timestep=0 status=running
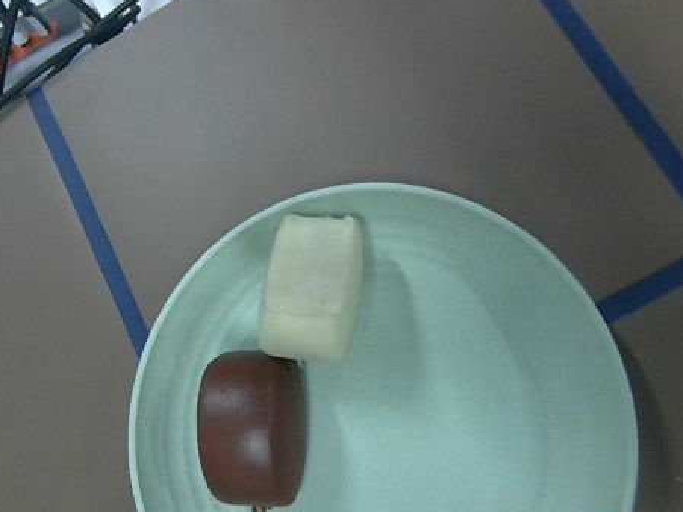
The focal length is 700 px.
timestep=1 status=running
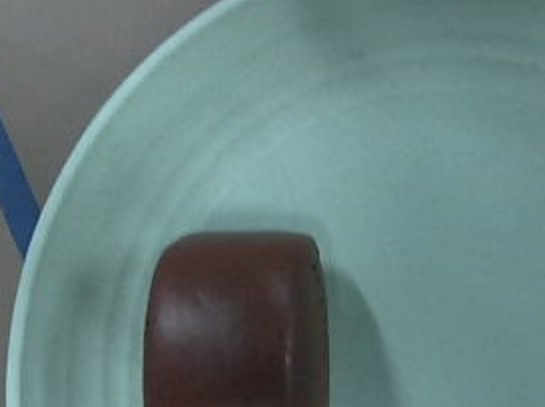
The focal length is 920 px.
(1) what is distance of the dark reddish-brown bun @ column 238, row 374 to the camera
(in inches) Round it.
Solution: 7 in.
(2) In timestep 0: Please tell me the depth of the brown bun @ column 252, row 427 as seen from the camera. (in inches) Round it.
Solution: 10 in.
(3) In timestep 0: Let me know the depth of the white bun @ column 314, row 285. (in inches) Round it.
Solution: 10 in.
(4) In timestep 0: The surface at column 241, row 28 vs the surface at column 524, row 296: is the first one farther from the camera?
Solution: Yes.
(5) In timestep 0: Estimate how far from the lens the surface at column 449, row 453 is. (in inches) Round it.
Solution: 11 in.
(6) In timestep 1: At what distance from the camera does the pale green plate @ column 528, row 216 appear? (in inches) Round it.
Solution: 9 in.
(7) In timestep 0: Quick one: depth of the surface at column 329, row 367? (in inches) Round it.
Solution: 12 in.
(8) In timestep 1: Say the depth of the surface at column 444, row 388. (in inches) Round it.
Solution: 9 in.
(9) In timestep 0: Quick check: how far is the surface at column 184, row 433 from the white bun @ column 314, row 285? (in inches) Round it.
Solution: 4 in.
